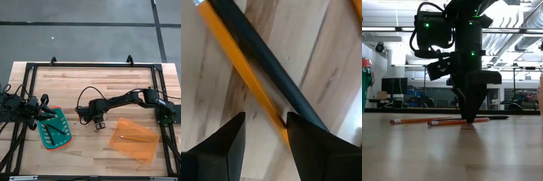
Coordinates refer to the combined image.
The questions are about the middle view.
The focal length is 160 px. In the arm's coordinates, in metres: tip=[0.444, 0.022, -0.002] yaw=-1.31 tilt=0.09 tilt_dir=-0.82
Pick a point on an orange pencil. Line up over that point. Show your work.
Orange pencil: pixel (239, 70)
Spot straight below the gripper: (267, 118)
Gap right in the picture ≈ -0.018 m
Gap up in the picture ≈ 0.033 m
Picture right, in the arm's axes = (cos(yaw), sin(yaw)) = (cos(-1.31), sin(-1.31)) = (0.258, -0.966)
Picture up, in the arm's axes = (-sin(yaw), cos(yaw)) = (0.966, 0.258)
Move = gap right · picture right + gap up · picture up = -0.018 · (0.258, -0.966) + 0.033 · (0.966, 0.258) = (0.027, 0.026) m
Goal = tip + move = (0.444, 0.022) + (0.027, 0.026) = (0.471, 0.048) m
Length of the move = √(0.027² + 0.026²) = 0.037 m
Lined up already (within 0.02 m)? 0.037 ≥ 0.02, so no
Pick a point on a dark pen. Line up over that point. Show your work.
Dark pen: pixel (264, 55)
Spot straight below the gripper: (267, 118)
Gap right in the picture ≈ -0.003 m
Gap up in the picture ≈ 0.041 m
Picture right, in the arm's axes = (cos(yaw), sin(yaw)) = (cos(-1.31), sin(-1.31)) = (0.258, -0.966)
Picture up, in the arm's axes = (-sin(yaw), cos(yaw)) = (0.966, 0.258)
Move = gap right · picture right + gap up · picture up = -0.003 · (0.258, -0.966) + 0.041 · (0.966, 0.258) = (0.039, 0.013) m
Goal = tip + move = (0.444, 0.022) + (0.039, 0.013) = (0.483, 0.035) m
Length of the move = √(0.039² + 0.013²) = 0.041 m
Lined up already (within 0.02 m)? 0.041 ≥ 0.02, so no
